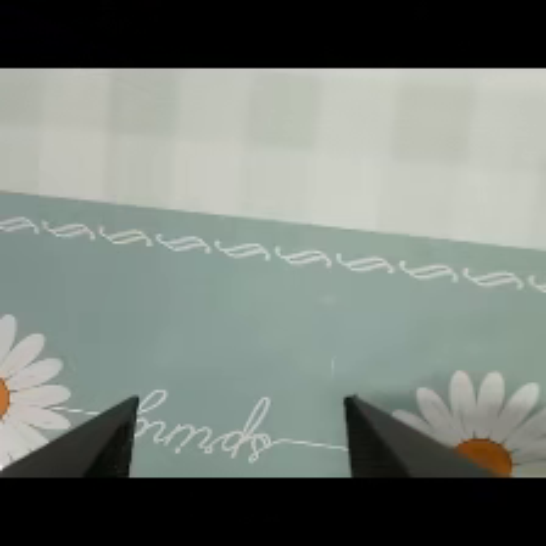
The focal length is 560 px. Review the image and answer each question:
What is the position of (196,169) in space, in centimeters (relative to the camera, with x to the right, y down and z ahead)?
(-2.3, -7.8, 32.2)

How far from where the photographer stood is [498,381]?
0.327 metres

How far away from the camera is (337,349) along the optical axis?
0.335 meters

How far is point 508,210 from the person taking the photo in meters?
0.306

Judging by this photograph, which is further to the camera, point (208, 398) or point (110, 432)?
point (208, 398)

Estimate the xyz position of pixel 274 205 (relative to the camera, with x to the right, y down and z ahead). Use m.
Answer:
(0.022, -0.057, 0.321)

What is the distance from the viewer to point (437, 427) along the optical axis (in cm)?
33.7

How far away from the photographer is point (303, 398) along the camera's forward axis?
1.129 feet

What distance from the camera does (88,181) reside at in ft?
1.084

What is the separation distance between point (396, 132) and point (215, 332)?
0.153m

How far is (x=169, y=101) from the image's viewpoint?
0.316 metres

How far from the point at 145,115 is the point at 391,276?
168mm

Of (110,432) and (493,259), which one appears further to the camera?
(493,259)

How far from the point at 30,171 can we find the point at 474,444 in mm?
312

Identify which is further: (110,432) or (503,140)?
(503,140)

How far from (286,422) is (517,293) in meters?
0.154

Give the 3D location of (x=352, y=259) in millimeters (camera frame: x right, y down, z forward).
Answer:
(67, -26, 322)

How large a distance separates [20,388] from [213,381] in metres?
0.127

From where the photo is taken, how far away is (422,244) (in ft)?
1.036

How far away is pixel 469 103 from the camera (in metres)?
0.297

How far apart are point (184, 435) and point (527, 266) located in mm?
227
